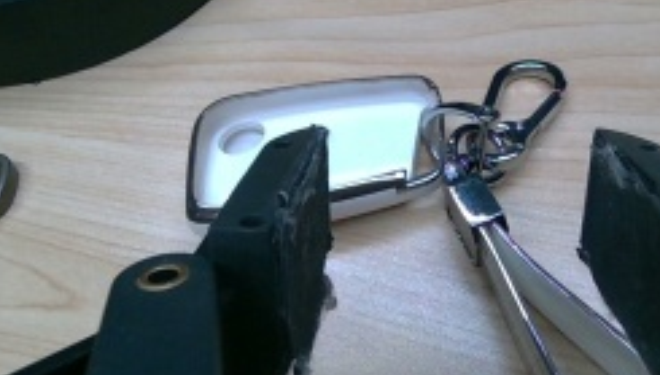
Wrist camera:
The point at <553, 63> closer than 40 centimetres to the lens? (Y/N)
Y.
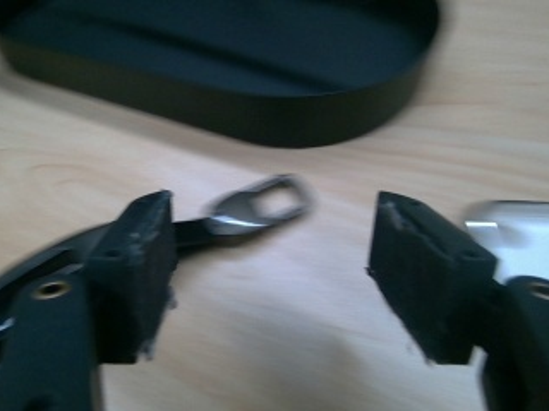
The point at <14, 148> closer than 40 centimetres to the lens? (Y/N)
Y.
